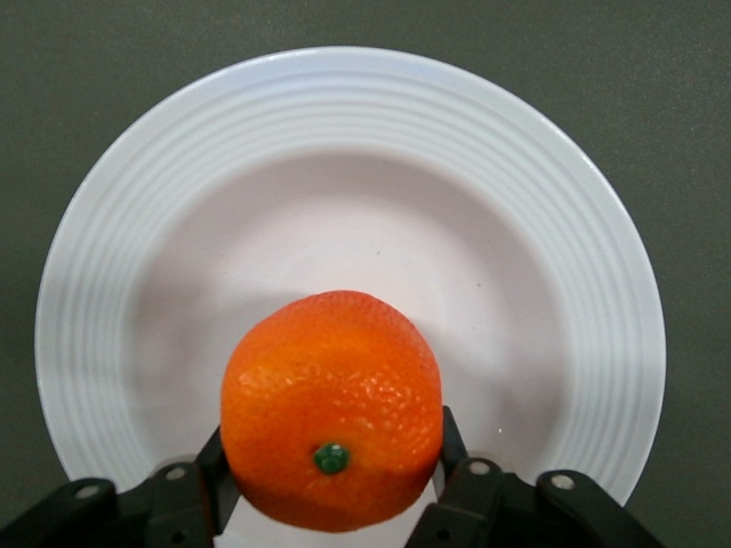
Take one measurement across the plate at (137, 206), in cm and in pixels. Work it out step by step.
True size ≈ 20.8 cm
Opposite edges: (46, 262), (654, 280)
Size in the image = √((654 − 46)² + (280 − 262)²) = 608 px
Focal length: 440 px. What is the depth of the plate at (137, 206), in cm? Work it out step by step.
Depth = focal length × true size ÷ size in the image = 440 × 20.8 ÷ 608 = 15.1 cm
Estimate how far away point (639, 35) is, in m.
0.16
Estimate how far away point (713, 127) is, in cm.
16.6
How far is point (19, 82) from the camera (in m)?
0.18
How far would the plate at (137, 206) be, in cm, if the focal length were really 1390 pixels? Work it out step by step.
Depth = focal length × true size ÷ size in the image = 1390 × 20.8 ÷ 608 = 47.6 cm
